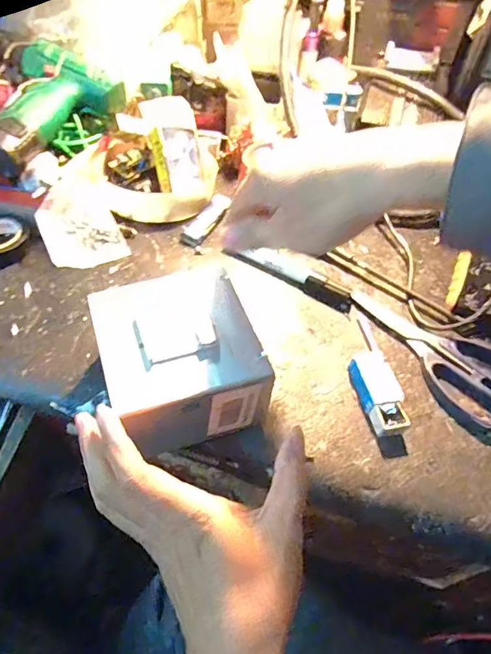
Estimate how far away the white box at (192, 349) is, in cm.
34.7
